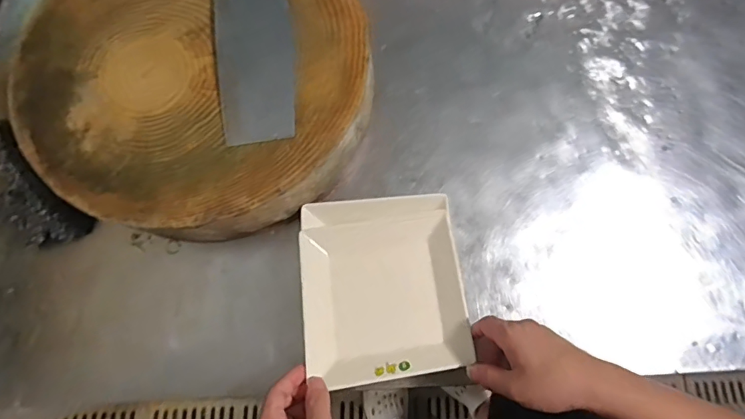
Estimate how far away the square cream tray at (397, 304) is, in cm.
56.4
